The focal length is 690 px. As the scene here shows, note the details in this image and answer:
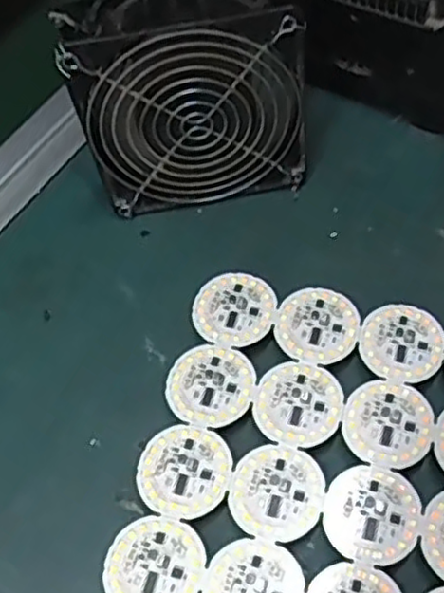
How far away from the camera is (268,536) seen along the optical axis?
0.308 meters

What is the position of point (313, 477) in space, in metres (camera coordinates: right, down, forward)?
(0.043, 0.085, 0.320)

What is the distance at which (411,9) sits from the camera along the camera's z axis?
388 millimetres

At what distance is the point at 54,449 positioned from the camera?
1.179 feet

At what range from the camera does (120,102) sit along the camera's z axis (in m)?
0.365

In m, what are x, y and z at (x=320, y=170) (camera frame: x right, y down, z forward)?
(0.062, -0.079, 0.432)

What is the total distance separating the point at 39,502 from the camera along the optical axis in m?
0.348

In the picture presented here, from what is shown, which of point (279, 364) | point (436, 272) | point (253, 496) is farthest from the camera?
point (436, 272)

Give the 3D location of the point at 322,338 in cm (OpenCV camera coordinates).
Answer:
(5.2, 2.2, 35.7)

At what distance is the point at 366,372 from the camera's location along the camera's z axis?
346 mm

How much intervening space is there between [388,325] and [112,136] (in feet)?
0.587

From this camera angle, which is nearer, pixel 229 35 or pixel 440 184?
pixel 229 35

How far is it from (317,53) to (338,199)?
0.100m

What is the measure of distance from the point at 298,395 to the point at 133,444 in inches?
3.46

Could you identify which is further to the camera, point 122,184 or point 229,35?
point 122,184

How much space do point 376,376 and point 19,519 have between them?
19.0 centimetres

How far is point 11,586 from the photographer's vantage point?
32.9 centimetres

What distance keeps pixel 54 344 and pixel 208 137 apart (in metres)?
0.144

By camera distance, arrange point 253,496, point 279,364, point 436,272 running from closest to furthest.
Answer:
1. point 253,496
2. point 279,364
3. point 436,272

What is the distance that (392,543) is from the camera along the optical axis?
301mm

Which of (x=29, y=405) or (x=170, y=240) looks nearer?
(x=29, y=405)

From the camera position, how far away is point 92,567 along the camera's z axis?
1.080ft

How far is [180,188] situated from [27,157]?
0.298 feet
